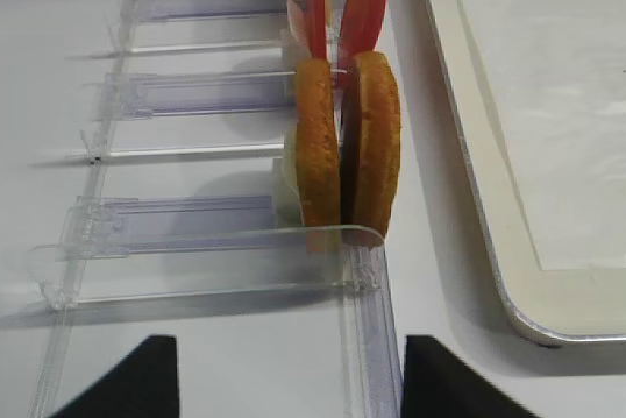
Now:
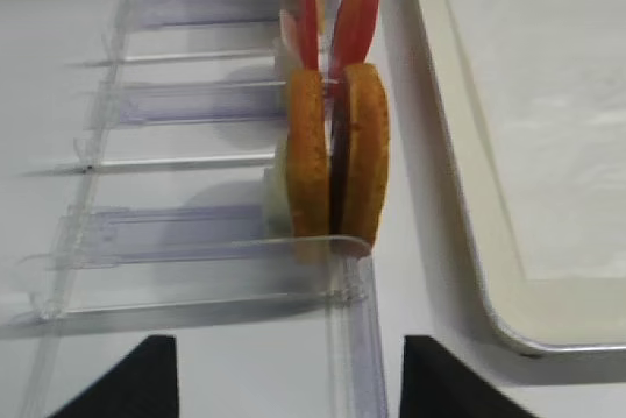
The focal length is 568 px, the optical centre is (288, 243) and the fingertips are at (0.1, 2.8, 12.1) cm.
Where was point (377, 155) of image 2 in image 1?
[389, 144]
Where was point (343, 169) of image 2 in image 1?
[354, 159]
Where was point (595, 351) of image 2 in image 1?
[615, 341]
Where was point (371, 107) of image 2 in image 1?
[381, 95]
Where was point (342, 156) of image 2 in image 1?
[352, 146]
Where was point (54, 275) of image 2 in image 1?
[63, 265]
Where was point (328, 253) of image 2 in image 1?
[340, 243]
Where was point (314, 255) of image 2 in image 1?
[325, 245]
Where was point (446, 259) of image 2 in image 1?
[460, 249]
